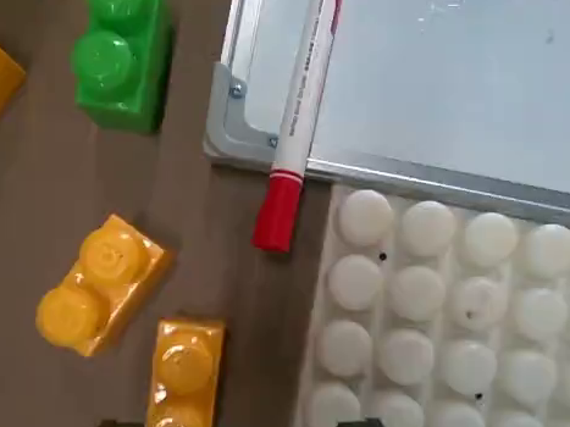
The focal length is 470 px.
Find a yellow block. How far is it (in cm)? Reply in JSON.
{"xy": [183, 388], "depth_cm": 20.6}
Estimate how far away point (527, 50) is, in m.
0.241
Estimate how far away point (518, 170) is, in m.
0.239
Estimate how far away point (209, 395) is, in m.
0.217
